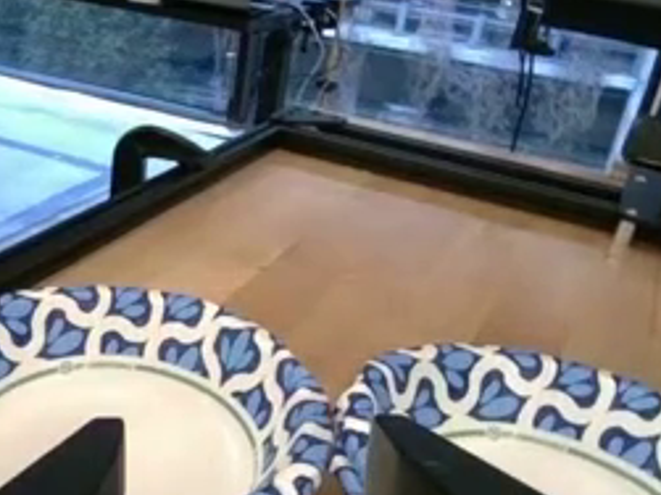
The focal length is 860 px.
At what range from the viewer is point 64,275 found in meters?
0.507

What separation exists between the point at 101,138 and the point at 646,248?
3118 millimetres

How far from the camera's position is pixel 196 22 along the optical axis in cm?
208.0

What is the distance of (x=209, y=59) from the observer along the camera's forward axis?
3469 mm

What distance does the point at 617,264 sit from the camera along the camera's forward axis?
68.4 cm

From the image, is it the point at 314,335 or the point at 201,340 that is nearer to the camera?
the point at 201,340

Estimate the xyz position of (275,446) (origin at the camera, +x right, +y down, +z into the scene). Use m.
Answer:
(-0.023, 0.079, 0.338)

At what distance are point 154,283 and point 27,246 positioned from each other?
0.081 meters

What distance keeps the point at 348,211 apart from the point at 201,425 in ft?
1.148

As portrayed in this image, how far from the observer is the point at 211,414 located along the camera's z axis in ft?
1.222

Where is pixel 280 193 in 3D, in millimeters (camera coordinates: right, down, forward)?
(-44, -44, 709)

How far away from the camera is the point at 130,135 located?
696 millimetres

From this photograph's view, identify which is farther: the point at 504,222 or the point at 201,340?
the point at 504,222

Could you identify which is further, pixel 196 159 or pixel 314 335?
pixel 196 159

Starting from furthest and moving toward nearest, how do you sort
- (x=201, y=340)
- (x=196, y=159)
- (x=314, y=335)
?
(x=196, y=159), (x=314, y=335), (x=201, y=340)

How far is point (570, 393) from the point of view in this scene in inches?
16.28

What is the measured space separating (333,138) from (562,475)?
490 millimetres

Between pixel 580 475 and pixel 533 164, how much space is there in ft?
1.573

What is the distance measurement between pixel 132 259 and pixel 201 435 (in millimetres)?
209

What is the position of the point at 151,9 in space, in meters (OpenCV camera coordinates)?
(-0.445, -0.586, 2.096)

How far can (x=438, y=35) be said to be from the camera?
3.268 meters

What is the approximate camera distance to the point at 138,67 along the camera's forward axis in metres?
3.546

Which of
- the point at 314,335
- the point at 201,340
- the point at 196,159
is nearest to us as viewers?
the point at 201,340
